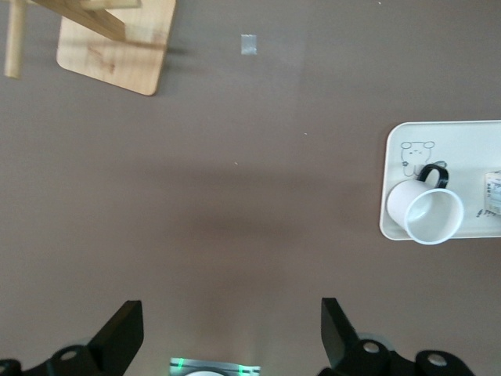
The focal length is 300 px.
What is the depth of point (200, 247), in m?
0.58
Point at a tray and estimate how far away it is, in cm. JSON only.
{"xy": [465, 146], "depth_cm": 53.4}
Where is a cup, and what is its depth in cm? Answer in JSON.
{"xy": [427, 211], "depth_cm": 56.7}
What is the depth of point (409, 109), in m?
0.52
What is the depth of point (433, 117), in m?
0.52
